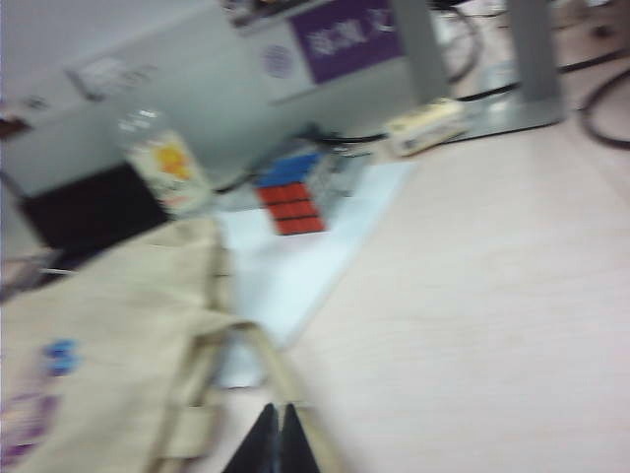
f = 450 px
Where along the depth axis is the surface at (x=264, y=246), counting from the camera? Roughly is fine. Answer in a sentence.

The surface at (x=264, y=246) has a depth from the camera of 46 cm.

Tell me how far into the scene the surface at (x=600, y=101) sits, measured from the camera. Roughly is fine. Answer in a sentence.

In this image, the depth of the surface at (x=600, y=101) is roughly 45 cm.

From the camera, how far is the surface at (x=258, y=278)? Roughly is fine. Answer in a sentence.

Measured from the camera, the surface at (x=258, y=278) is 41 cm away.

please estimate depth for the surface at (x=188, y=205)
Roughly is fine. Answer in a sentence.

The camera's distance to the surface at (x=188, y=205) comes out to 56 cm.

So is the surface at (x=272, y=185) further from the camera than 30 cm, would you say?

yes

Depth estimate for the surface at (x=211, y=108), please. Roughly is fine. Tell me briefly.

The depth of the surface at (x=211, y=108) is 59 cm.

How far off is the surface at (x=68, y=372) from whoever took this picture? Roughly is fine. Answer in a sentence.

The surface at (x=68, y=372) has a depth from the camera of 34 cm.

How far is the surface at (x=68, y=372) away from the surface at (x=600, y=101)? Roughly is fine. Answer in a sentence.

Going straight from the surface at (x=68, y=372) to the surface at (x=600, y=101) covers 54 cm.

